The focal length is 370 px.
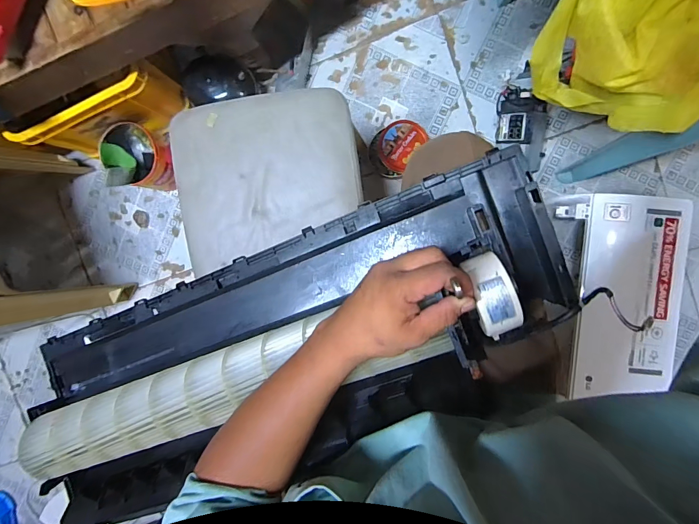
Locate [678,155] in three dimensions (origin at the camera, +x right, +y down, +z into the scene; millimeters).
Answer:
(859, -276, 938)

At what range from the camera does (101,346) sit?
0.617 m

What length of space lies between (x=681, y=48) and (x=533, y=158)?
397mm

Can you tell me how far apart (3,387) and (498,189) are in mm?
1623

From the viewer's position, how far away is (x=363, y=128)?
998 millimetres

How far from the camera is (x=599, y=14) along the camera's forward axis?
49.5 centimetres

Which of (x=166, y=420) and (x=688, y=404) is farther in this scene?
(x=166, y=420)

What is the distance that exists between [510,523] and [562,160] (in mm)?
960

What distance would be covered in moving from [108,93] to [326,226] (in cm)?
68.1

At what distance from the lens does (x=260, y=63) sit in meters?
0.955

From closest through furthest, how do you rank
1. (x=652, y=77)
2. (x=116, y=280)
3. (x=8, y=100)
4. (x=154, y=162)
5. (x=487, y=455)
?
(x=487, y=455), (x=652, y=77), (x=8, y=100), (x=154, y=162), (x=116, y=280)

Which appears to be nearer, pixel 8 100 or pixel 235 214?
pixel 235 214

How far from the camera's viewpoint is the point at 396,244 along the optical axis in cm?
49.2

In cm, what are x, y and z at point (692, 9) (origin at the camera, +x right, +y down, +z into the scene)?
(44.6, -32.7, 47.1)

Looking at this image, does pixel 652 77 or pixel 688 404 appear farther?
pixel 652 77

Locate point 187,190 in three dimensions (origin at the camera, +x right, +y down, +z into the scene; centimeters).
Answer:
(-25.8, -11.3, 59.8)

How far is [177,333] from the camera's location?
1.927 feet

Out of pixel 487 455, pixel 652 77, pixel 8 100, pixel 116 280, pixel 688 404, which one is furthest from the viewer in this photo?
pixel 116 280

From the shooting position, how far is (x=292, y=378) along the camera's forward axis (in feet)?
1.231

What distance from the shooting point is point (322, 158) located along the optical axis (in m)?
0.575

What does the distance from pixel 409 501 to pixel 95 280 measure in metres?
1.193

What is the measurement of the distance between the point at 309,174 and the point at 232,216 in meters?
0.142

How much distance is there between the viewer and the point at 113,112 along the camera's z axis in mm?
943
